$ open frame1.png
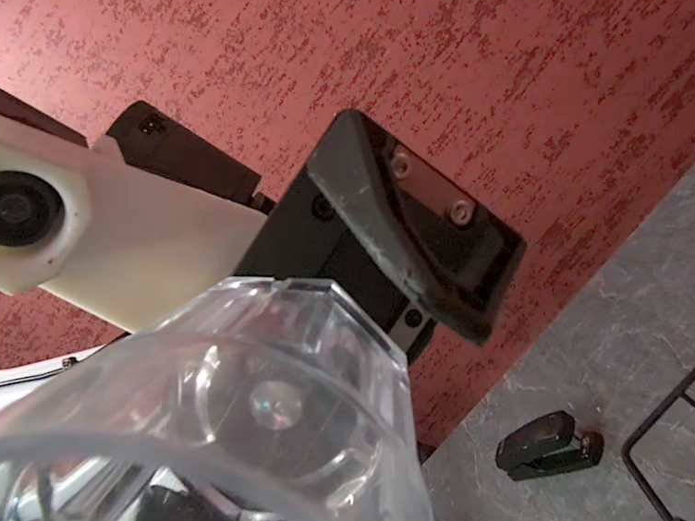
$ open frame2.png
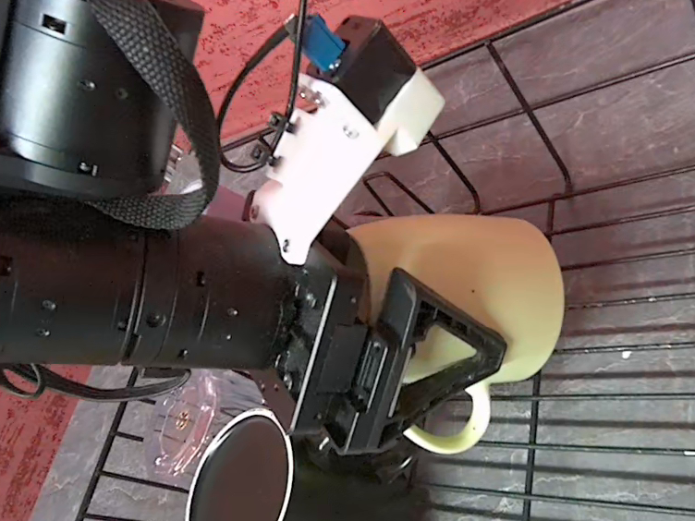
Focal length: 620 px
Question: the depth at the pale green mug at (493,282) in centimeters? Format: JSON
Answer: {"value_cm": 28.1}

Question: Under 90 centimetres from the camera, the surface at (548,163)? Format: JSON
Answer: {"value": true}

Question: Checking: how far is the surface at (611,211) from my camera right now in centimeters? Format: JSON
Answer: {"value_cm": 38.9}

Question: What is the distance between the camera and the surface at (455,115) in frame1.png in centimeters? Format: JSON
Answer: {"value_cm": 69.0}

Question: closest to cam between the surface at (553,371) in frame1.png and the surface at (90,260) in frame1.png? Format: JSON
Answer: {"value": "surface at (90,260) in frame1.png"}

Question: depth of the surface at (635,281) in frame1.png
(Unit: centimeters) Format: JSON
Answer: {"value_cm": 61.5}

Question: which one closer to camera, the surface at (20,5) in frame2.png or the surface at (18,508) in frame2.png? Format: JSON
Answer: {"value": "surface at (20,5) in frame2.png"}

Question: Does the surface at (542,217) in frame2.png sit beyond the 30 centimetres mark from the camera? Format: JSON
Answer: {"value": true}

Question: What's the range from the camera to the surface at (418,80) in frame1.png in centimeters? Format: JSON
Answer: {"value_cm": 67.6}

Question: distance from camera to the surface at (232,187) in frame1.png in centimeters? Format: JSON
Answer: {"value_cm": 26.0}

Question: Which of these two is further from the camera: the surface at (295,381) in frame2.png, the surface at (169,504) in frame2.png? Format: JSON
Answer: {"value": "surface at (169,504) in frame2.png"}

